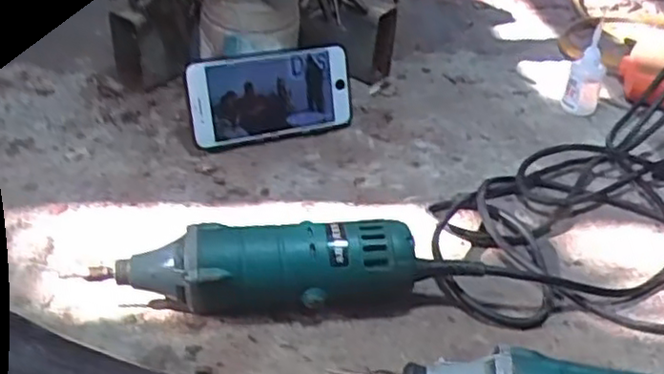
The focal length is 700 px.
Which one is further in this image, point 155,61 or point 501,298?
point 155,61

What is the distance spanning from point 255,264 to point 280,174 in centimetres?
17.9

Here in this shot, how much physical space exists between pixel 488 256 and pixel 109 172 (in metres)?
0.326

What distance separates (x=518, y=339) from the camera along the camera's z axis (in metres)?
0.468

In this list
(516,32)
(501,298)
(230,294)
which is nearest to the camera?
(230,294)

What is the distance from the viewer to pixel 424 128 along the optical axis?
70.6 cm

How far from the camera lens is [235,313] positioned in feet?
1.494

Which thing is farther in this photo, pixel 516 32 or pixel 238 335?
pixel 516 32

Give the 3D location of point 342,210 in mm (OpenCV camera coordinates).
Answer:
(8, 20, 586)

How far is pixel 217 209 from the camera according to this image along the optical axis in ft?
1.865

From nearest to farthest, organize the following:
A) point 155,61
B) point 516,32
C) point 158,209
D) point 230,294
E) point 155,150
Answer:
point 230,294 → point 158,209 → point 155,150 → point 155,61 → point 516,32

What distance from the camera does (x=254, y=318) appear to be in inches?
18.01

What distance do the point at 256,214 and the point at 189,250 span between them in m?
0.142

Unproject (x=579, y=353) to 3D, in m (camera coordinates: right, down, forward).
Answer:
(0.164, 0.111, 0.464)

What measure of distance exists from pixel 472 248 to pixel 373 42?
290 mm

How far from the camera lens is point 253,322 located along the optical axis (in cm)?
45.6

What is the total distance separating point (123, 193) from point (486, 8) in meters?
0.623

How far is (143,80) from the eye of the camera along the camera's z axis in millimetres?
709

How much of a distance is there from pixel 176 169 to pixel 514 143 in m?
0.329

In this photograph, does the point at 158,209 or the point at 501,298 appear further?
the point at 158,209

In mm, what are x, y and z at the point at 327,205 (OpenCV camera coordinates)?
(-4, 16, 583)

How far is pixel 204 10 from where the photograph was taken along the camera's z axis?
663 mm

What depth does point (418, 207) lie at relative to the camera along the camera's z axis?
1.919 ft
